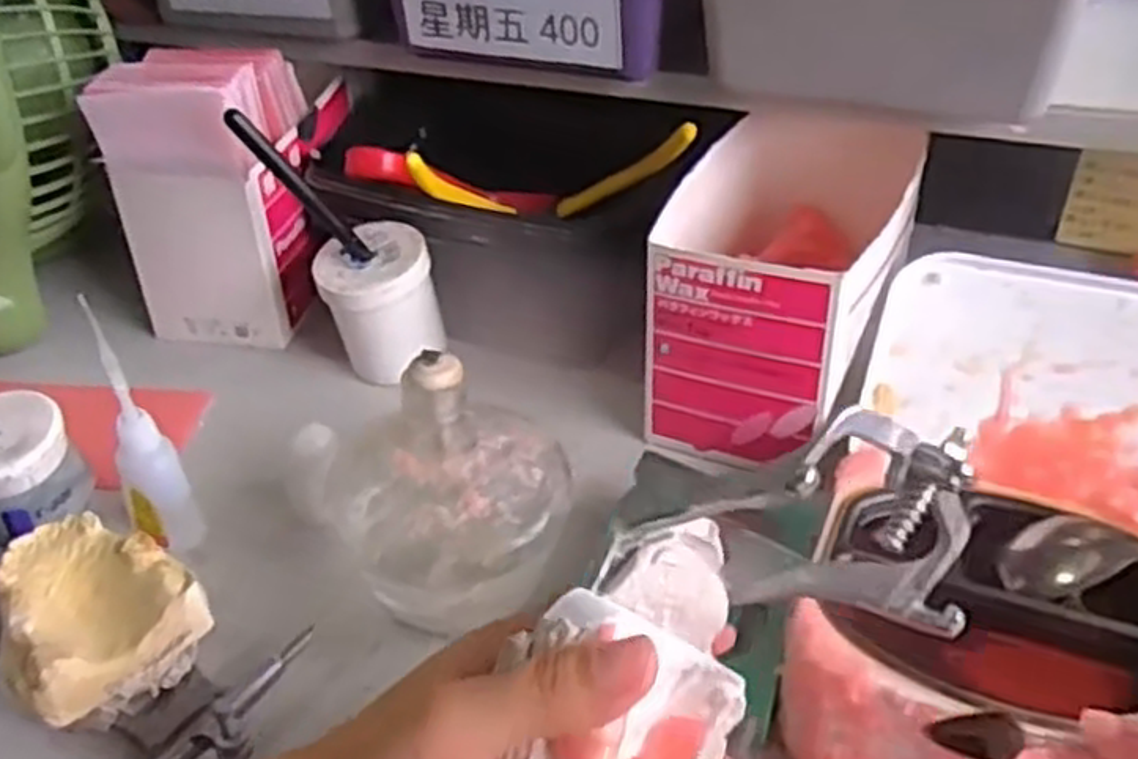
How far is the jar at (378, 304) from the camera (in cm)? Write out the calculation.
Endpoints: (333, 239), (398, 383)
Real size ≈ 8.0 cm
Size in the image = √((398 - 333)² + (383 - 239)²) = 158 px
Focal length ≈ 1060 px
Depth = focal length × real size / size in the image = 1060 × 8.0 / 158 = 53.7 cm
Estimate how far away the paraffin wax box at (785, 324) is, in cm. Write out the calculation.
Endpoints: (758, 112), (758, 465)
Real size ≈ 16.3 cm
Size in the image = 465 - 112 = 353 px
Depth = focal length × real size / size in the image = 1060 × 16.3 / 353 = 48.9 cm
